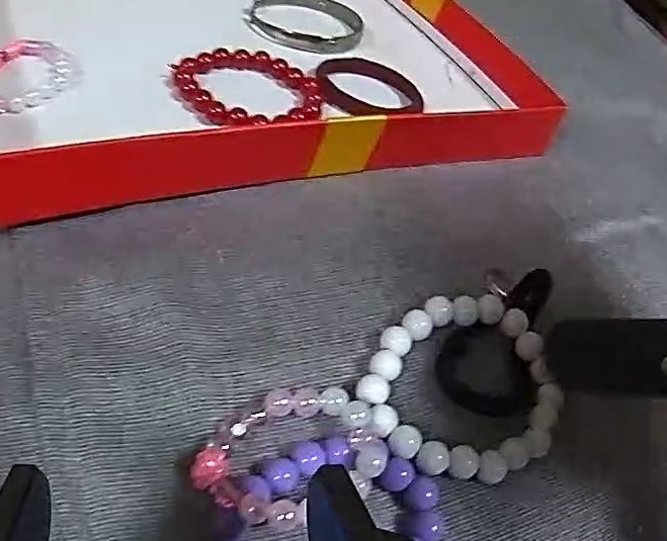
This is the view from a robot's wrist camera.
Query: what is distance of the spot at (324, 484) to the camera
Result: 11.2 centimetres.
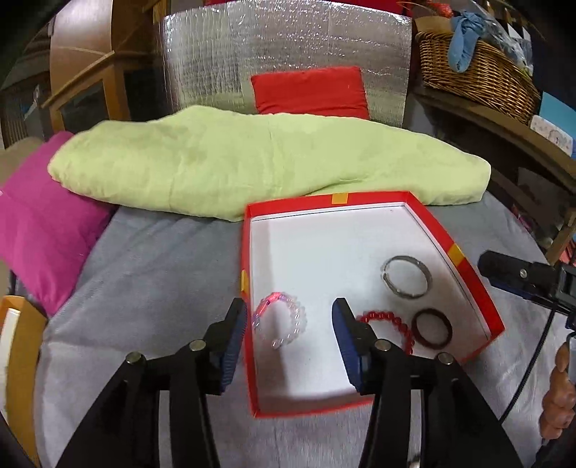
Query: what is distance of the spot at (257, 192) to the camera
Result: 29.9 centimetres.
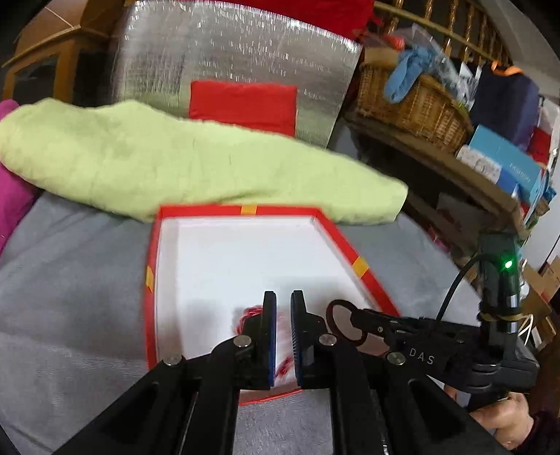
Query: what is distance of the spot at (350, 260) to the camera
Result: 31.3 centimetres.
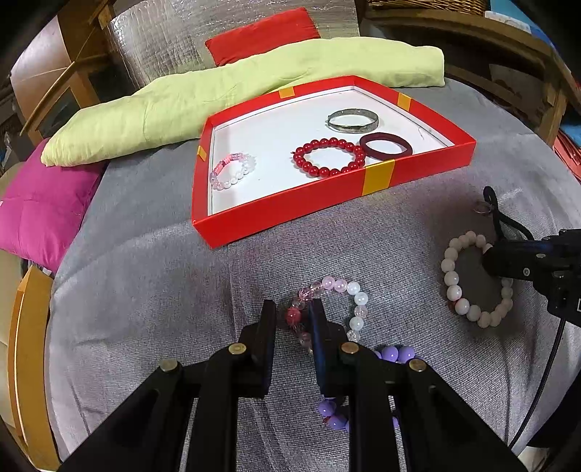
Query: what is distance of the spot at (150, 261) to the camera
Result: 17.8 centimetres.
